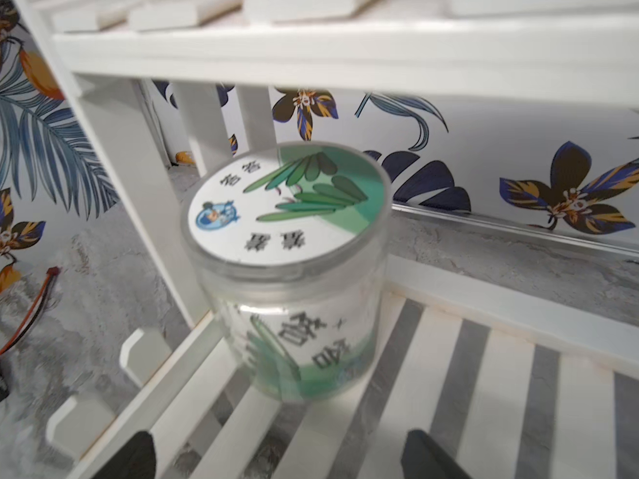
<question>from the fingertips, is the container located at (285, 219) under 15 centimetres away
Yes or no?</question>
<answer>yes</answer>
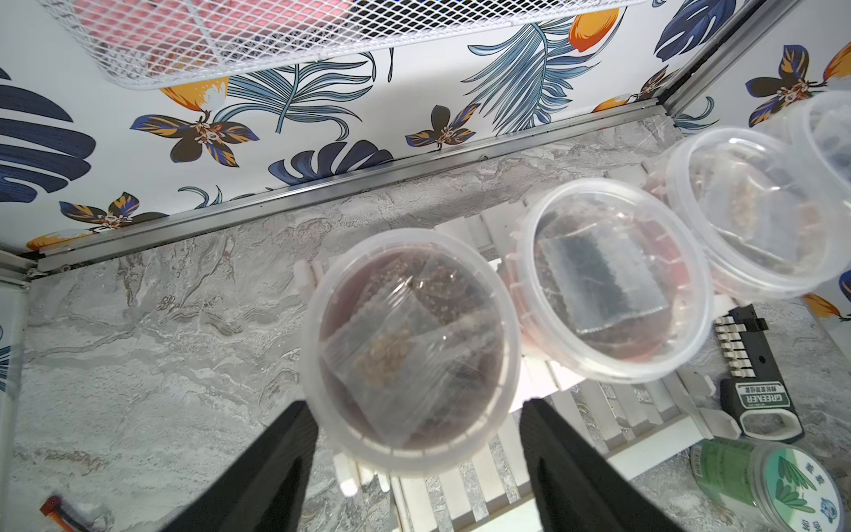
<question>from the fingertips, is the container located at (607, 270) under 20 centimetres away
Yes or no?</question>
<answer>yes</answer>
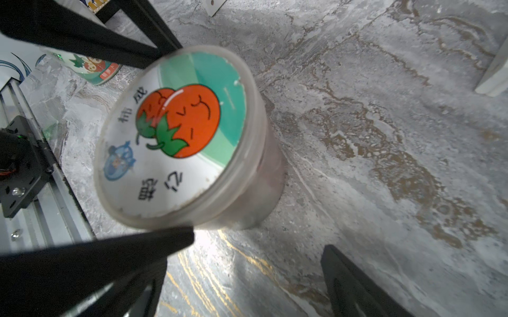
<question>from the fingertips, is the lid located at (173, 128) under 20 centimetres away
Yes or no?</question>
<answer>yes</answer>
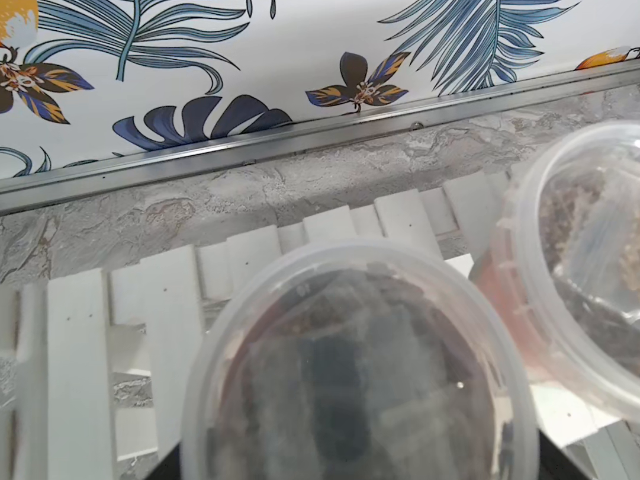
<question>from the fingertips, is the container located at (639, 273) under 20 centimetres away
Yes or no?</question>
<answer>yes</answer>
